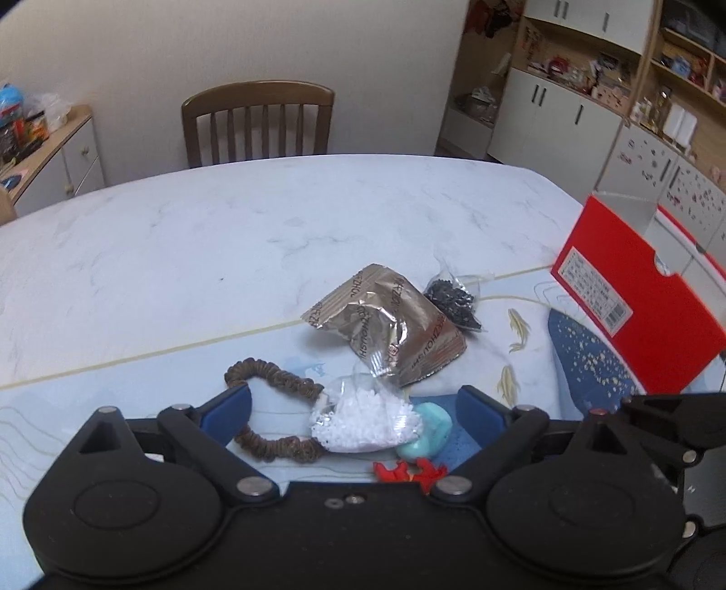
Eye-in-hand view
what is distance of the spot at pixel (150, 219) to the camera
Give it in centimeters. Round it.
Close to 29 cm.

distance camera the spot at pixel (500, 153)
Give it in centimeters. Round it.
It's 208 cm away.

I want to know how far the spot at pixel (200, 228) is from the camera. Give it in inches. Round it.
The depth is 11 in.

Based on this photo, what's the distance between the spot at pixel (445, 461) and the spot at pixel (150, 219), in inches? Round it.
~13 in

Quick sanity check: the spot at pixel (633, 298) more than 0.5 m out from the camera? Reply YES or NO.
NO

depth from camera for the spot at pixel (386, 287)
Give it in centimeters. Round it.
21 cm.

